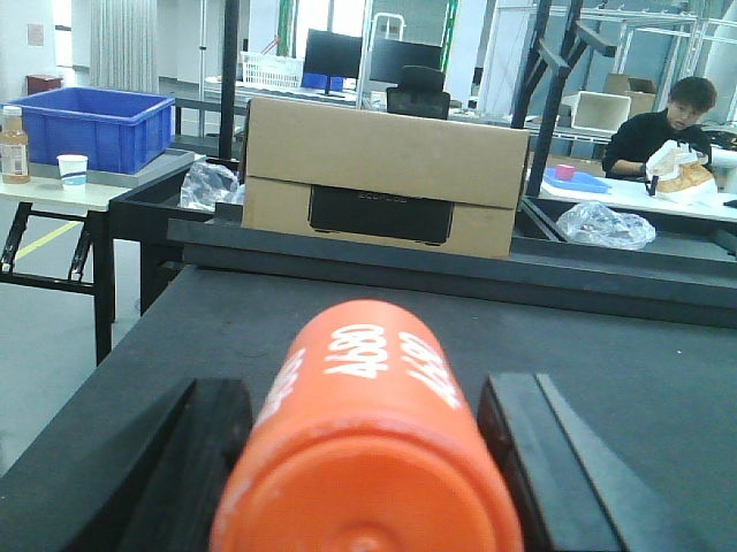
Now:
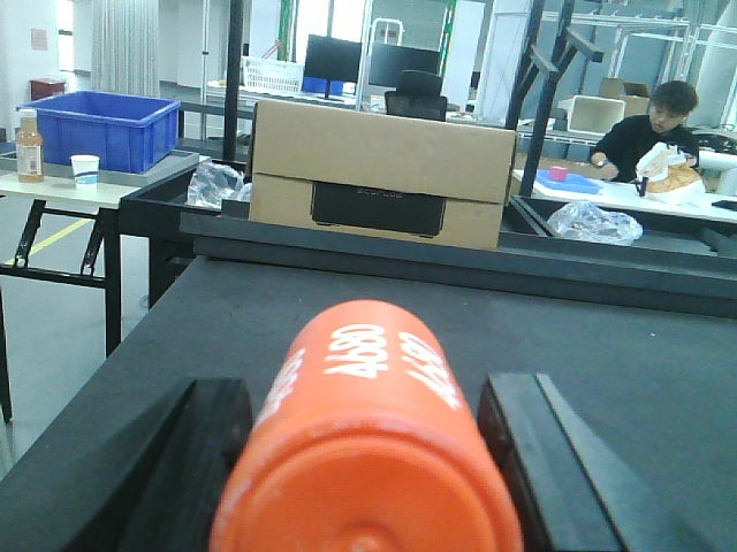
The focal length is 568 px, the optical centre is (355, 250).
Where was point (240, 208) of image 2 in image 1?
[234, 211]
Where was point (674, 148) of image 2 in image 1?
[685, 146]
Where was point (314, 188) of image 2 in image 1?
[312, 192]
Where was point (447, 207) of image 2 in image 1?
[455, 213]
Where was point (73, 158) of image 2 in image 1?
[60, 157]
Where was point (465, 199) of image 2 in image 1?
[475, 204]
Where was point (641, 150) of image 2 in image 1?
[651, 148]
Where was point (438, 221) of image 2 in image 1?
[445, 227]
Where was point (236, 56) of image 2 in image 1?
[232, 52]
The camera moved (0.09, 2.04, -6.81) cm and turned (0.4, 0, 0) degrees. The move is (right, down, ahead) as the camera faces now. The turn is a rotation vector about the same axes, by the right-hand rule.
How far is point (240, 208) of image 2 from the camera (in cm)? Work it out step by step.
In image 1: (234, 211)
Lens distortion: small
Without the rotation = (234, 211) rotated by (-0.4, 0, 0) degrees = (234, 215)
Parallax in y = 215 - 208 = 7 px, too small to triangulate
Depth by eye: about 116.6 cm
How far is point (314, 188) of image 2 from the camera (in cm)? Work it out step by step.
In image 1: (312, 192)
Lens distortion: small
Without the rotation = (312, 192) rotated by (-0.4, 0, 0) degrees = (312, 196)
Parallax in y = 196 - 188 = 8 px, too small to triangulate
Depth by eye: about 101.0 cm
